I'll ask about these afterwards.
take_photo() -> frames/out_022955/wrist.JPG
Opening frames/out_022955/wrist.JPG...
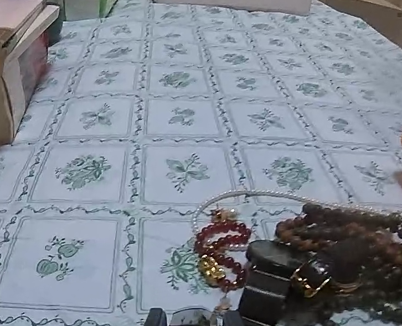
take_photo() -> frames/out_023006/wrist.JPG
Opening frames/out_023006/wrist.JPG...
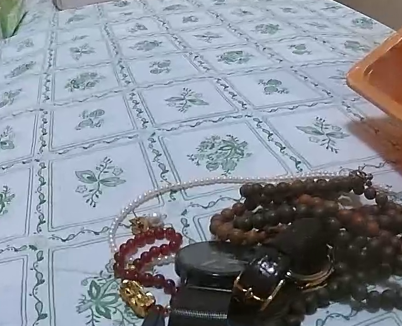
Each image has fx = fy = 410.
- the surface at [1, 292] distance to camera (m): 0.20
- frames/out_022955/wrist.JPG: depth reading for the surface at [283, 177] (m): 0.34
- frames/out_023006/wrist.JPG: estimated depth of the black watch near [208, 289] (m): 0.16
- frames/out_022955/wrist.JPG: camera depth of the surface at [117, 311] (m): 0.22
